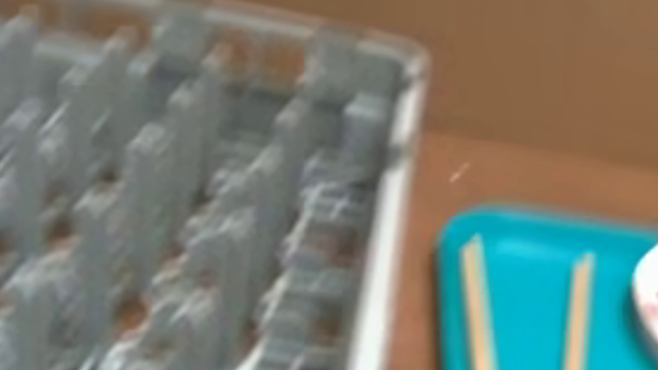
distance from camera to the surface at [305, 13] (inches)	23
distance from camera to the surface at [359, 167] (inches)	20
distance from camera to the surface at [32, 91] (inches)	20
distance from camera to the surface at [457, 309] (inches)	16
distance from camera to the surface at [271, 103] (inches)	20
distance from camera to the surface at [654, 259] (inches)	18
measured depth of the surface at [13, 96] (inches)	19
